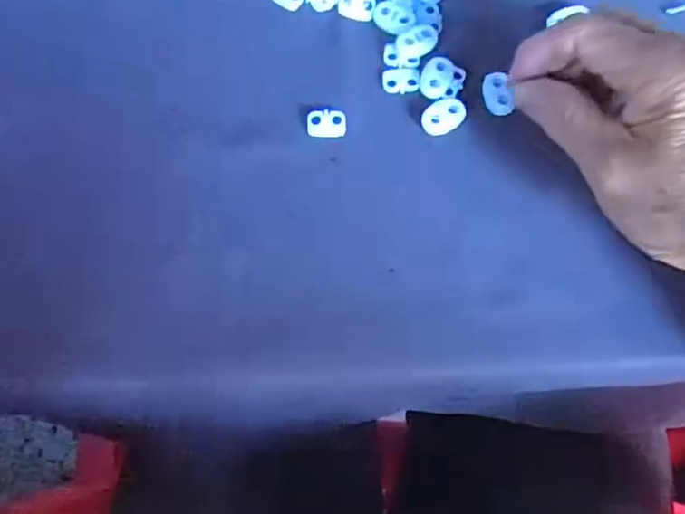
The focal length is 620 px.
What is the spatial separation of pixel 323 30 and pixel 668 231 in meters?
0.192

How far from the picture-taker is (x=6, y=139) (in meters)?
0.307

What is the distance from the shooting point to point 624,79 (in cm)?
23.5

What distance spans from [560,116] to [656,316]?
105 mm

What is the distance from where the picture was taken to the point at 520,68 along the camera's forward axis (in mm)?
269

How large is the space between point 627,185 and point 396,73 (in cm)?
12.7

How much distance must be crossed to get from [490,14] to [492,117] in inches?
2.49

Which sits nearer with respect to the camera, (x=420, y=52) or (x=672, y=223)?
(x=672, y=223)

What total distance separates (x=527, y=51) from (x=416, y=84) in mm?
61

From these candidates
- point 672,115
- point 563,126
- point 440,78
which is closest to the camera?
point 672,115

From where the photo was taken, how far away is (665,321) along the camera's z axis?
11.25 inches

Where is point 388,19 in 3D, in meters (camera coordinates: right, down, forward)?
(0.023, -0.122, 0.317)

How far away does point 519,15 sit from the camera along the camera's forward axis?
12.91 inches

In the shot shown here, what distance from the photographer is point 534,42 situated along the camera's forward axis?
0.263m

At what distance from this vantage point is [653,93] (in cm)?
22.7

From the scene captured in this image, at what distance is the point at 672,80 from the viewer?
0.734 feet

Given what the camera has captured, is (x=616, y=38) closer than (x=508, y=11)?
Yes

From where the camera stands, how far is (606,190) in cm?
24.9

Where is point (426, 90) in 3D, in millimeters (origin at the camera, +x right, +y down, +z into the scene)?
(42, -83, 308)

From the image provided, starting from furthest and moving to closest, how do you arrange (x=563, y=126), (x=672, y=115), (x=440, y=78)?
(x=440, y=78) > (x=563, y=126) > (x=672, y=115)

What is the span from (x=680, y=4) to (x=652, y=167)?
0.479 ft

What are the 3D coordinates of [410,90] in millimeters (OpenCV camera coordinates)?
(34, -84, 310)
